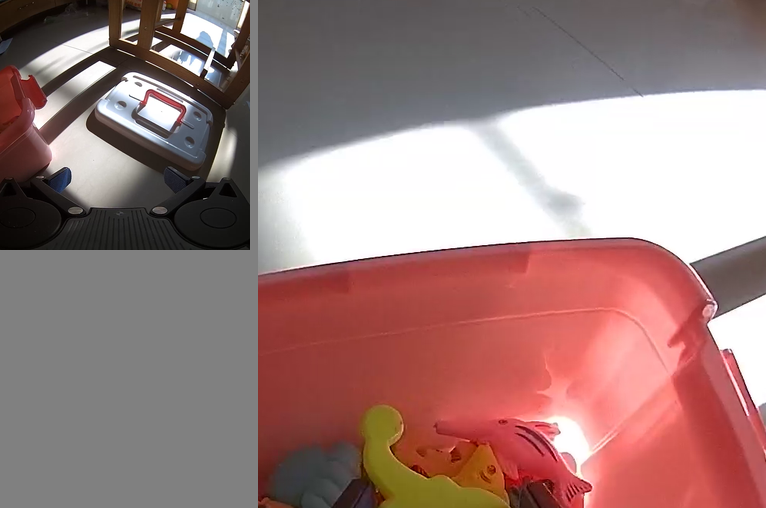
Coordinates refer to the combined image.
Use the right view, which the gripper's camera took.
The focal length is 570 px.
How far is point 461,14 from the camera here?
695 mm

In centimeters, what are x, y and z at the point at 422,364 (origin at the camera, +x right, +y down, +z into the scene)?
(-4.0, 4.9, 25.0)

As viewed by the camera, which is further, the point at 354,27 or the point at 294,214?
the point at 354,27

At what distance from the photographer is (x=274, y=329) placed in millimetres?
202

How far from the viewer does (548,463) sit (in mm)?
292

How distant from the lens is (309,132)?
496 millimetres

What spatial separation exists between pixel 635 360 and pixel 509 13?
1.953 ft

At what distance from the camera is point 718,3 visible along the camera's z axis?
951mm

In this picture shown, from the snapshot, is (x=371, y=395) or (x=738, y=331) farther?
(x=738, y=331)

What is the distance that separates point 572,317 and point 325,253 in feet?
0.74

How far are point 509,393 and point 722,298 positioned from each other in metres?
0.25

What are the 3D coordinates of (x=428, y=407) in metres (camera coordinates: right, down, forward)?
(-0.041, 0.077, 0.279)

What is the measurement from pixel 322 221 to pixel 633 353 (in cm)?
27.2

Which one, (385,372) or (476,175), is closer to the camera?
(385,372)

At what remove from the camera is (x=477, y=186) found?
0.48m

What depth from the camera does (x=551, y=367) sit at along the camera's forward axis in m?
0.28

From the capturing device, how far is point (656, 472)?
241 millimetres
